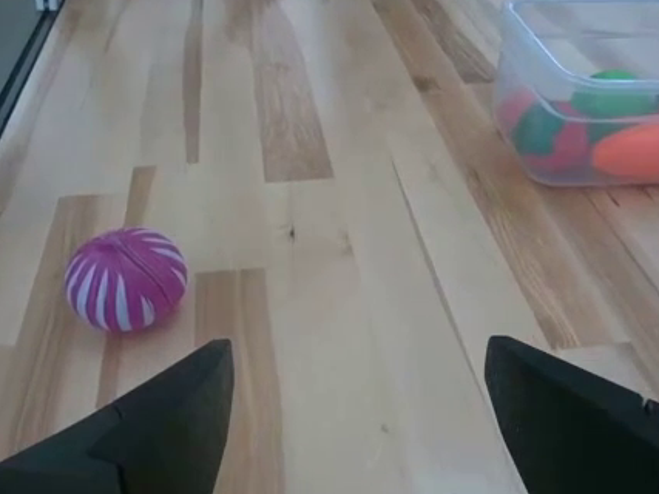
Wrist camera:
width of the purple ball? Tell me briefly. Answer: Probably around 54 millimetres.
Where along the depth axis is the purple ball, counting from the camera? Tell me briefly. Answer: It's 226 millimetres away.
